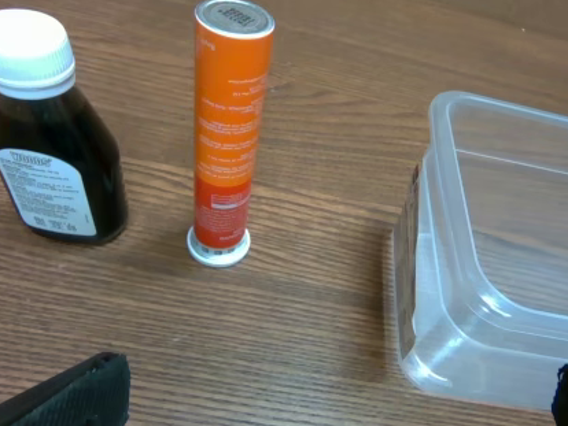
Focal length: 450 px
(1) On a round trip from its current spot to the white cap at (17, 36) and back, does the gripper's return leg head left in the camera view?
Solution: no
(2) If a zoomed-in crop is centered on the orange tube and I want it on the dark brown bottle at (54, 151) instead, which way do I slide the crop, left or right?
Solution: left
(3) Seen from the camera, does reaching the orange tube from its right put the hand between the dark brown bottle at (54, 151) and the orange tube?
Solution: no
(4) If you crop this photo from the bottom edge upward, is the dark brown bottle at (54, 151) the last of the two to be cut away, compared with the white cap at (17, 36)?
Solution: no
(5) From the camera's perspective, if the gripper moves sideways to knock the white cap at (17, 36) aside, is the gripper side closest to the white cap at (17, 36) its right or left?
Solution: left
